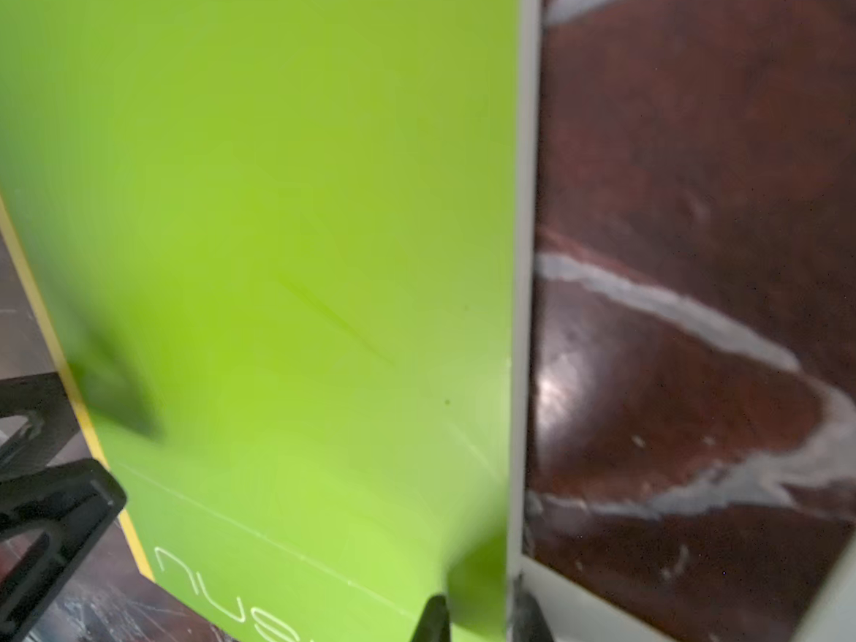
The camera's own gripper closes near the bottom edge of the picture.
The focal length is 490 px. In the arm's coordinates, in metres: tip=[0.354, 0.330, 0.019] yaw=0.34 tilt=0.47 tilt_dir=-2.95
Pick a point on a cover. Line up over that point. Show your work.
Cover: at (243, 211)
Going straight down, the gripper lands at: (490, 600)
Offset right in the picture ≈ -0.048 m
Offset up in the picture ≈ 0.069 m
Picture right, in the arm's axes = (cos(yaw), sin(yaw)) = (cos(0.34), sin(0.34)) = (0.943, 0.333)
Picture up, in the arm's axes = (-sin(yaw), cos(yaw)) = (-0.333, 0.943)
Move = offset right * picture right + offset up * picture up = -0.048 * (0.943, 0.333) + 0.069 * (-0.333, 0.943) = (-0.068, 0.049) m
Goal = tip + move = (0.354, 0.330) + (-0.068, 0.049) = (0.286, 0.379) m
Length of the move = sqrt((-0.068)^2 + 0.049^2) = 0.084 m
Already lined up (within 0.02 m)? 0.084 >= 0.02, so no
